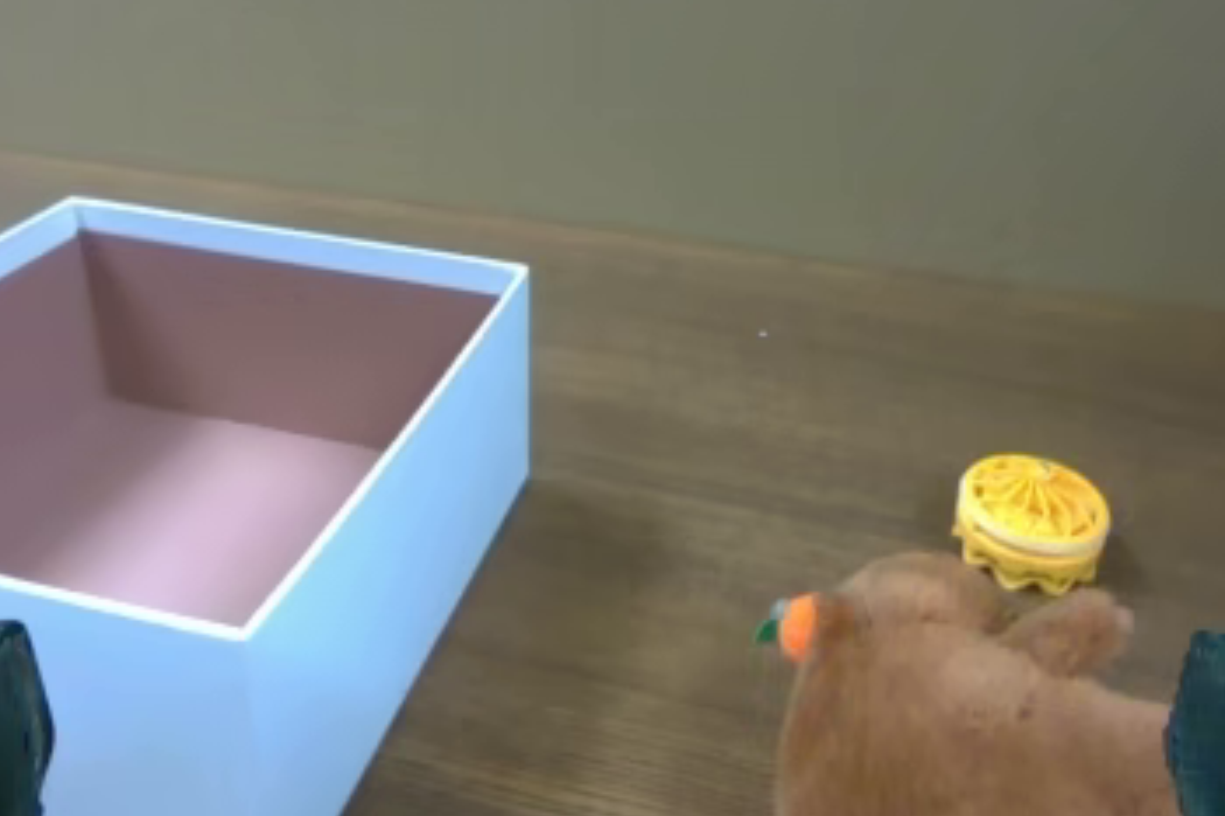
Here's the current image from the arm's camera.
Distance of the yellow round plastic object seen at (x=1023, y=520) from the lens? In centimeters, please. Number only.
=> 39.1
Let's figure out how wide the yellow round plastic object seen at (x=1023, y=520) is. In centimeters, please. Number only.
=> 5.0
